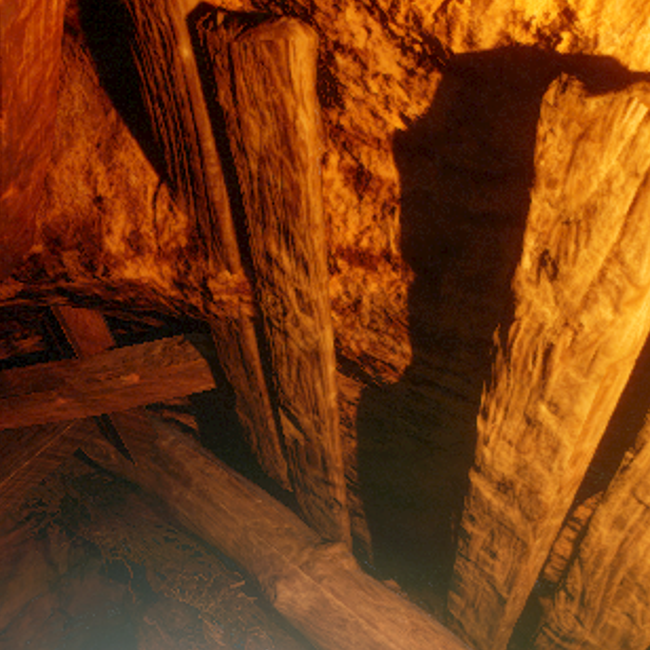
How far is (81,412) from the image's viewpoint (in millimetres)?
2522

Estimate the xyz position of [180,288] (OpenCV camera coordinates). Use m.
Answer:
(-0.44, -0.10, 2.03)

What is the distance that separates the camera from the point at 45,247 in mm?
2042

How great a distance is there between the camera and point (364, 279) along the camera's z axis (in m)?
1.77

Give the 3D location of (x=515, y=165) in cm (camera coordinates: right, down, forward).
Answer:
(35, -28, 138)

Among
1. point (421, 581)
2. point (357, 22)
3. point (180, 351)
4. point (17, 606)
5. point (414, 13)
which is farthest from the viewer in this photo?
point (17, 606)

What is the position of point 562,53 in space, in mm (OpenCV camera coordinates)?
(337, -379, 1098)

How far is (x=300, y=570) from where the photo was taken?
2568 mm

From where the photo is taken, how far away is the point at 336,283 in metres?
1.82

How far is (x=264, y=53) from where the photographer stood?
1.35 meters

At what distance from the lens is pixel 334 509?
98.5 inches

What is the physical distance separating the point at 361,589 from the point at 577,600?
92 centimetres

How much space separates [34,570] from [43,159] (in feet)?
9.21

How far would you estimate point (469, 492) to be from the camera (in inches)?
70.8

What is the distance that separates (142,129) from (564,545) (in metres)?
1.96

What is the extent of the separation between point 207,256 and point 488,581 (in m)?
1.29

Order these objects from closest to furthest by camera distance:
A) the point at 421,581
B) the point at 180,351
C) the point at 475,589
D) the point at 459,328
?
1. the point at 459,328
2. the point at 475,589
3. the point at 180,351
4. the point at 421,581

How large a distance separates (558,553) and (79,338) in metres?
1.95

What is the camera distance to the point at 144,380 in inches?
97.8

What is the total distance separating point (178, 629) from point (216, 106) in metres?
3.17

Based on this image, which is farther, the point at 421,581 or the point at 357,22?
the point at 421,581

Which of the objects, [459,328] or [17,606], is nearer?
[459,328]

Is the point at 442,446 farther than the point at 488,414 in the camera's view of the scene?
Yes
